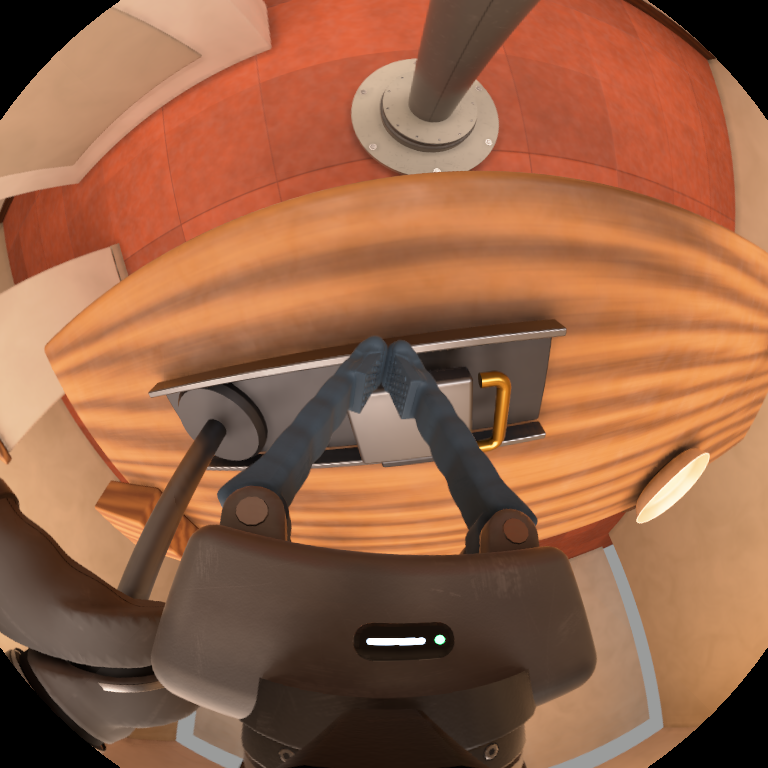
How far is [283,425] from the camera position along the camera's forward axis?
0.28 m

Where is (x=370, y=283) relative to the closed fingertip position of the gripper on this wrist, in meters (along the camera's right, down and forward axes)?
(-0.011, -0.063, 0.033)

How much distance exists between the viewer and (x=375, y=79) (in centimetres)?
57.3

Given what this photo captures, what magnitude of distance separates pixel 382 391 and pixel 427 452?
75 mm

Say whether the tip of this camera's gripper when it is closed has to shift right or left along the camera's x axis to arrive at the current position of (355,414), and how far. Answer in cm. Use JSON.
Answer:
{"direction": "left", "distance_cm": 2.2}

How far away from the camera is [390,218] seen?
0.596 feet

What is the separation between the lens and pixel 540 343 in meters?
0.23

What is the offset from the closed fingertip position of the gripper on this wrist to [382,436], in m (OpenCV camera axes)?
(-0.002, 0.058, 0.053)

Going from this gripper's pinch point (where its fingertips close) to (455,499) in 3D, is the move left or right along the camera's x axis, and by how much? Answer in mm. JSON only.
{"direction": "right", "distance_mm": 28}

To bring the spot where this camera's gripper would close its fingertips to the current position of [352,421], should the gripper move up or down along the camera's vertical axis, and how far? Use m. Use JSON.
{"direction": "down", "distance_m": 0.045}

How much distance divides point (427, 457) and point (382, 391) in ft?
0.27

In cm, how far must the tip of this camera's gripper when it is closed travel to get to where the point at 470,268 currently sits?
10.5

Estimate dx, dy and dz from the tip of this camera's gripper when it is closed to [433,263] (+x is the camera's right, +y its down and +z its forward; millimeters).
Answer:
(38, -78, 24)

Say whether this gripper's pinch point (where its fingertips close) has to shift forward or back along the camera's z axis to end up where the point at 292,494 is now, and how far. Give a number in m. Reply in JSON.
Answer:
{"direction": "back", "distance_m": 0.086}

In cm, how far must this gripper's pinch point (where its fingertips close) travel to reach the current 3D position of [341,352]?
5.3

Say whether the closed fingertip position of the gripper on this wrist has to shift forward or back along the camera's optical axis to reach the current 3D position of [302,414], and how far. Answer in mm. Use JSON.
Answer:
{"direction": "back", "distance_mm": 72}

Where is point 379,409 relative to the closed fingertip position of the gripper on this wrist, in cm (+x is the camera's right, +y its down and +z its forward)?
(-0.4, 3.5, 3.7)

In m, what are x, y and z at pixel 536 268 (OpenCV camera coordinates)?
(0.127, -0.096, 0.197)

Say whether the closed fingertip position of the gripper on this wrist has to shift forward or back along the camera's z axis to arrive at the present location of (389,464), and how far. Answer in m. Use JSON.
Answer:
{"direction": "forward", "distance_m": 0.072}

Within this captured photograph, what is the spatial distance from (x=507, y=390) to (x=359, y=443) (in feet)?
0.42
